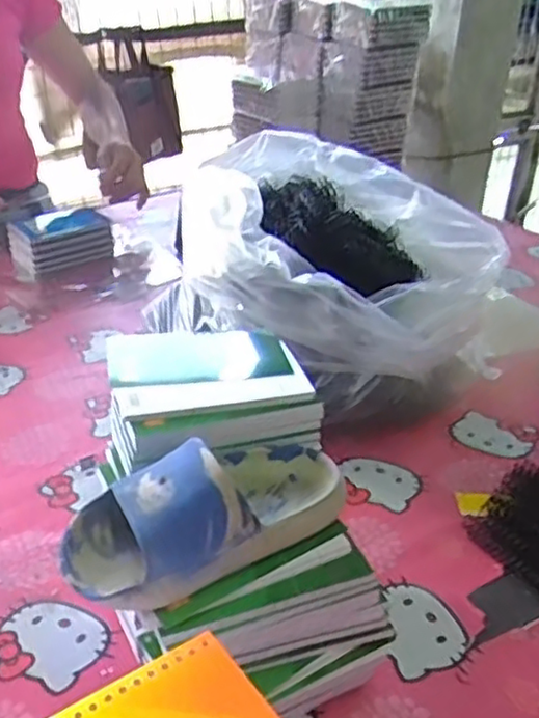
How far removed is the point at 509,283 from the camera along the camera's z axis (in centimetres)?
113.3

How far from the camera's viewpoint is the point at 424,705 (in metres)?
0.48

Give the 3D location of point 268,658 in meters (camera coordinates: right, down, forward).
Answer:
(-0.001, 0.178, 0.428)

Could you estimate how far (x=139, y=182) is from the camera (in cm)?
120.1

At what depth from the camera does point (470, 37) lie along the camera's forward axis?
7.563 feet

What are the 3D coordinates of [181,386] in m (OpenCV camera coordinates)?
(-0.062, 0.019, 0.511)

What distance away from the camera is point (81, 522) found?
1.407 ft

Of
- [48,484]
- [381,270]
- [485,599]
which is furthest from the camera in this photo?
[381,270]

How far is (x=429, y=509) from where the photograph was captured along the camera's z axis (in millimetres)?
652

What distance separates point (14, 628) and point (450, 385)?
1.564 feet

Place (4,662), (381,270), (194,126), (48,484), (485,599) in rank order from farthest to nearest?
(194,126), (381,270), (48,484), (485,599), (4,662)

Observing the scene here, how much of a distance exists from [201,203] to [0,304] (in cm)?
39.9

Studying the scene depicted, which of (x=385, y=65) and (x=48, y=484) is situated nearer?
(x=48, y=484)

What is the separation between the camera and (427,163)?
245.8 cm

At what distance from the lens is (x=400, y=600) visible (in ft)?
1.83

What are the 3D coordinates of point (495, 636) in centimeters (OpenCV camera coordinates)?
(16.4, 20.1, 53.0)

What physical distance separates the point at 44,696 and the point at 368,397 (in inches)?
14.64

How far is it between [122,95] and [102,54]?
14.0cm

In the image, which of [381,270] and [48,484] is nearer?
[48,484]

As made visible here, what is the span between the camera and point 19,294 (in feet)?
3.37

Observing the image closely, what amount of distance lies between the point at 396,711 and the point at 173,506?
0.22 meters

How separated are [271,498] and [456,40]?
224.9 cm

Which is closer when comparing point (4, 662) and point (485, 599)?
point (4, 662)
